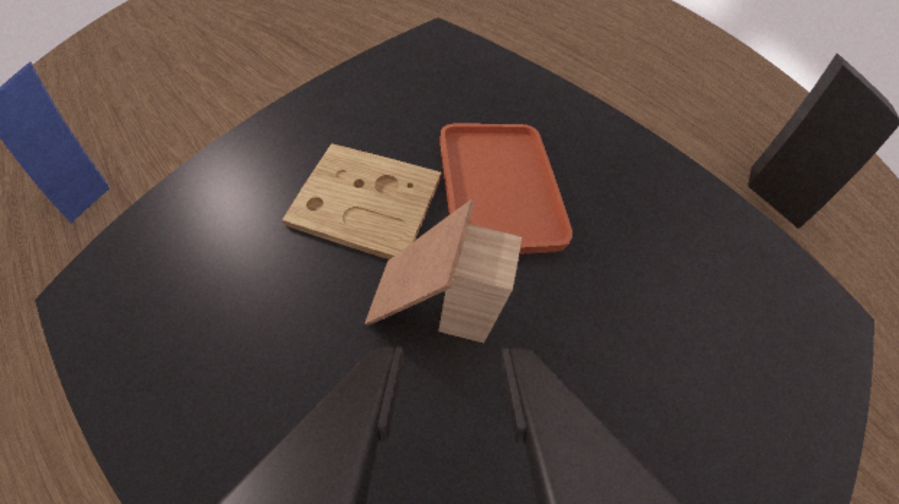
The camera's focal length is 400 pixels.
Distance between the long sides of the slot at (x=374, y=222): 1.3 inches
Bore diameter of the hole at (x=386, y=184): 1.4 inches
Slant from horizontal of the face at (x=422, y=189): 1 deg
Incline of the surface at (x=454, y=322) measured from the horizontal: 90 deg
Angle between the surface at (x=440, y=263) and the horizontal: 62 deg
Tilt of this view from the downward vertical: 30 deg
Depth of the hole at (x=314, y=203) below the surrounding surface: 0.4 inches
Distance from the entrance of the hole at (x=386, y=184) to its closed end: 0.4 inches
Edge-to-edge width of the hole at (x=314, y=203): 0.9 inches
